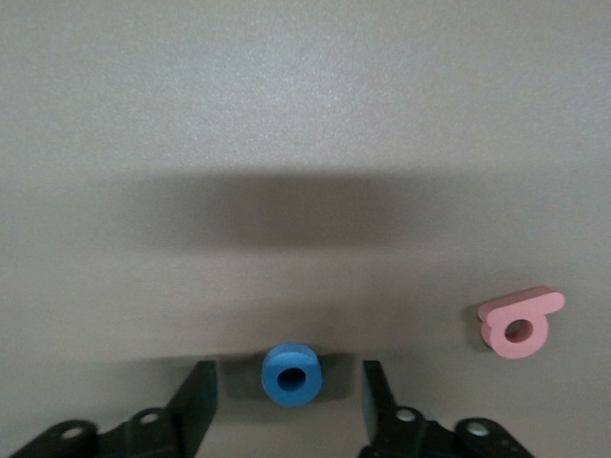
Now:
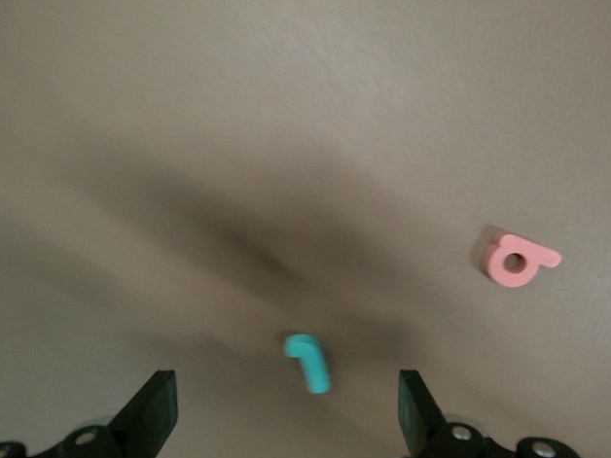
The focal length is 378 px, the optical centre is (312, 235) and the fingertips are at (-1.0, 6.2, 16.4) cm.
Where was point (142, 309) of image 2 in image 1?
out of view
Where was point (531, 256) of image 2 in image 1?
[530, 314]
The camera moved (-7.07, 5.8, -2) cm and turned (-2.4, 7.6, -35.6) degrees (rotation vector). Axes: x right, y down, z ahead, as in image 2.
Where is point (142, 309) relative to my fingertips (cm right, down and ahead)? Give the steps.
Same point in image 1: out of view, so can't triangulate
Estimated depth ≈ 19.5 cm
Right of the camera = (x − centre x) × depth / focal length = (142 − 312) × 19.5 / 378 = -8.8 cm
Down from the camera = (y − centre y) × depth / focal length = (309 − 235) × 19.5 / 378 = 3.8 cm
Offset = (right, down, depth) − fingertips = (-8.8, 3.8, 19.5) − (-1.0, 6.2, 16.4) = (-7.8, -2.4, 3.1) cm
Between the fingers? no
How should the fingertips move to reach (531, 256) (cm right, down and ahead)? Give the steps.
Same point in image 1: (530, 314)
Lens distortion: small
With the camera's turn undone = (530, 314) rotated by (2.4, -7.6, 35.6) degrees = (394, 385)
Shift in x = 394 − 531 = -137 px
Pixels from centre = 394 − 312 = 82 px
Depth = (focal length × move right − pixels from centre × move ahead) / shift = (378 × (-7.07) − 82 × (-2)) / (-137) = (-2672.46 − (-164)) / (-137) = -2508.46 / (-137) = 18.3 cm
Right of the camera = (x − centre x) × depth / focal length = (531 − 312) × 18.3 / 378 = 10.6 cm
Down from the camera = (y − centre y) × depth / focal length = (256 − 235) × 18.3 / 378 = 1.0 cm
Offset = (right, down, depth) − fingertips = (10.6, 1.0, 18.3) − (-1.0, 6.2, 16.4) = (11.6, -5.2, 1.9) cm
Between the fingers? no
